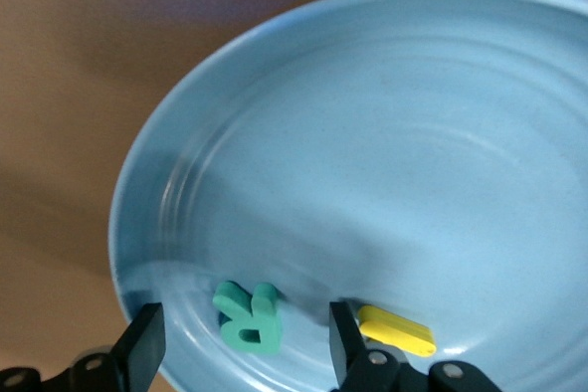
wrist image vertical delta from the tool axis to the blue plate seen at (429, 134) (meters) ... 0.077 up
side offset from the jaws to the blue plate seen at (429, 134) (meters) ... 0.059 to the right
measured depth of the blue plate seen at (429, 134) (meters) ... 0.118
